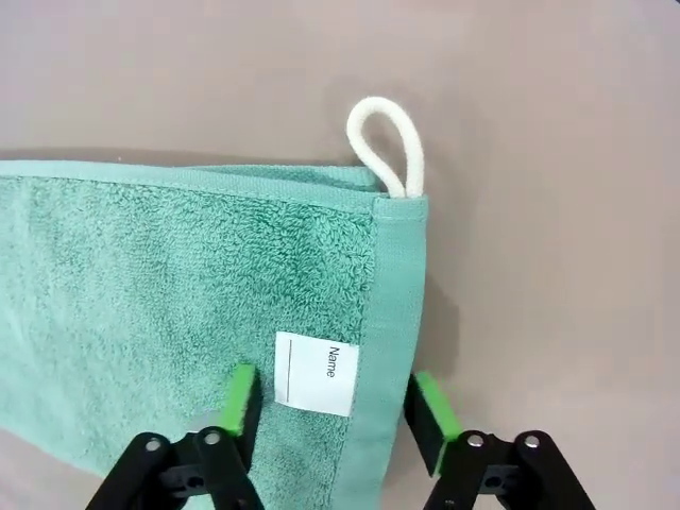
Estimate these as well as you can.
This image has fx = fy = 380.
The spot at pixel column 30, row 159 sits 14 cm from the camera.
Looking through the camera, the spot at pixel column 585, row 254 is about 13 cm away.
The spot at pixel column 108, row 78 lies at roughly 12 cm from the camera.
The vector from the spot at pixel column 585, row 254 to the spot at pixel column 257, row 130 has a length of 13 cm.
